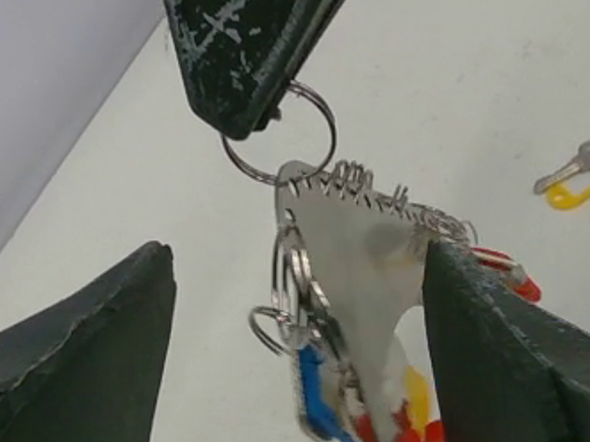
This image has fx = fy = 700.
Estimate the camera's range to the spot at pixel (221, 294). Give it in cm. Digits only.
48.9
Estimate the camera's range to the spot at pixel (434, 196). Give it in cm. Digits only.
44.5
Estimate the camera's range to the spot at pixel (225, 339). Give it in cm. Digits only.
46.6
